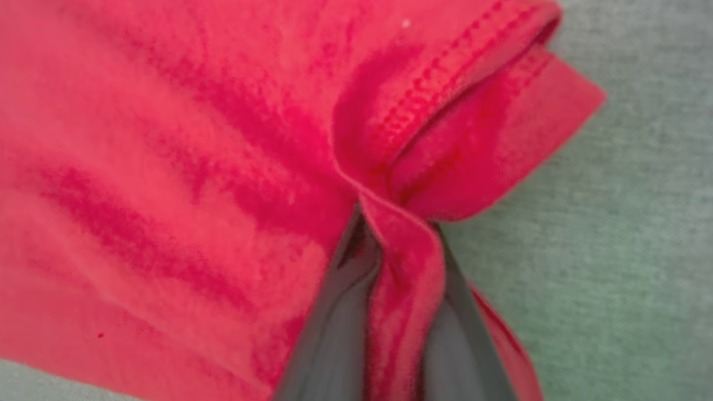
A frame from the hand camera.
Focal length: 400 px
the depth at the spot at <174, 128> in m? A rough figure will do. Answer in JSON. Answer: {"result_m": 0.11}
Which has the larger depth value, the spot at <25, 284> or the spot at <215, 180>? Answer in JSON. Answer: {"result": "spot at <25, 284>"}
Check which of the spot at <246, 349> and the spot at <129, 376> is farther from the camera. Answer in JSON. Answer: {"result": "spot at <129, 376>"}
